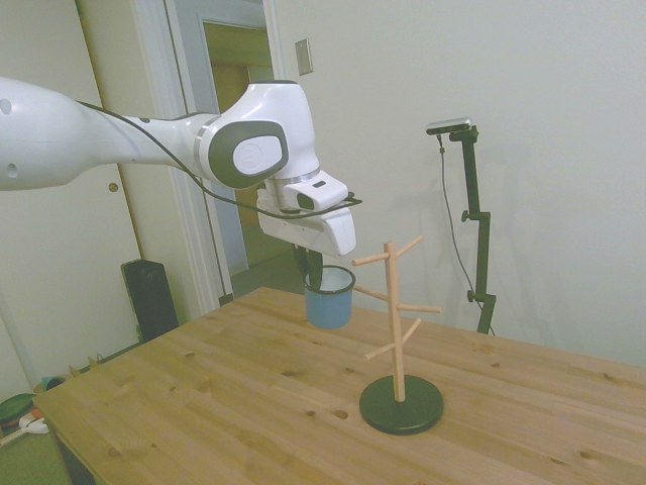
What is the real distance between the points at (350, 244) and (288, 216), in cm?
12.0
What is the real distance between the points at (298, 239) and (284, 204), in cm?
7.7
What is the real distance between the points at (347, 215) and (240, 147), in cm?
18.1
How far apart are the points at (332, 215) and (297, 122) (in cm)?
13.6
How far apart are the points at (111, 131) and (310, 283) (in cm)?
37.4
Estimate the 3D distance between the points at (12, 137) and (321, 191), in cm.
34.7
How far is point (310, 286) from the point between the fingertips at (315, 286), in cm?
1.3
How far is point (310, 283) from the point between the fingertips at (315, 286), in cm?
1.7
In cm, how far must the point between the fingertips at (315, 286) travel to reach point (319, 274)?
3.0
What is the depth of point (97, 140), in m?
0.47
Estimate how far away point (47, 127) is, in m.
0.38
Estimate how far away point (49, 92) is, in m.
0.39
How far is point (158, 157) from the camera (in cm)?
56.1
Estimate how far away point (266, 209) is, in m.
0.68
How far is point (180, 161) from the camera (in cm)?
57.9
